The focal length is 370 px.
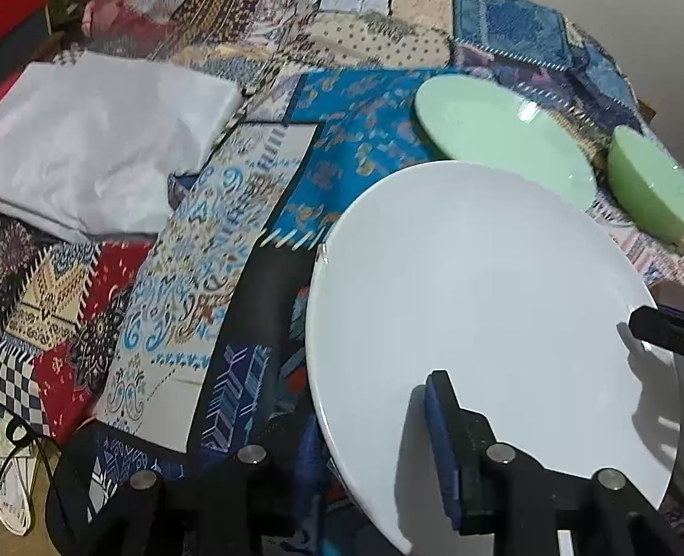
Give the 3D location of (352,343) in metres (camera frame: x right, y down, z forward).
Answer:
(0.003, 0.020, 0.116)

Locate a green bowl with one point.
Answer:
(655,184)

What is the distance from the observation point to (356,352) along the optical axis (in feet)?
0.379

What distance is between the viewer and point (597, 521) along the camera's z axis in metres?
0.050

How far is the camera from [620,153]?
258 mm

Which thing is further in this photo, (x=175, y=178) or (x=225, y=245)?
(x=175, y=178)

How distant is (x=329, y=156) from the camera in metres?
0.247

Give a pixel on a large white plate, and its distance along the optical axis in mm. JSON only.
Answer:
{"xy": [489, 316], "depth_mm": 146}

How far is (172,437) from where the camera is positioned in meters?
0.157

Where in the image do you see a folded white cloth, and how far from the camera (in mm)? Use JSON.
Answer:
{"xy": [89, 160], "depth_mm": 384}

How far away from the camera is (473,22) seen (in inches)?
23.76

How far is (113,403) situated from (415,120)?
0.300 meters

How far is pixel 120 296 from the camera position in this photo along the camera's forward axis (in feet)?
0.890

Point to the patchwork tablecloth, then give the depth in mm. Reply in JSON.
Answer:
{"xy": [234, 262], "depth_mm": 214}

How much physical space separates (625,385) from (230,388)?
19.3 centimetres

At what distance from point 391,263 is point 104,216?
0.387 meters

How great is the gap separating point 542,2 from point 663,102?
0.937m

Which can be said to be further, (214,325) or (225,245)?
(225,245)

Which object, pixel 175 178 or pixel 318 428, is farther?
pixel 175 178

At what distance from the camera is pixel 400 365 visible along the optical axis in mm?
122

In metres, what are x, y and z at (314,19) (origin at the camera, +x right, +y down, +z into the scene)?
(-0.058, -0.433, 0.514)

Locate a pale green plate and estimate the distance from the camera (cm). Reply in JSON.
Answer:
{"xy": [501, 141], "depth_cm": 29.6}
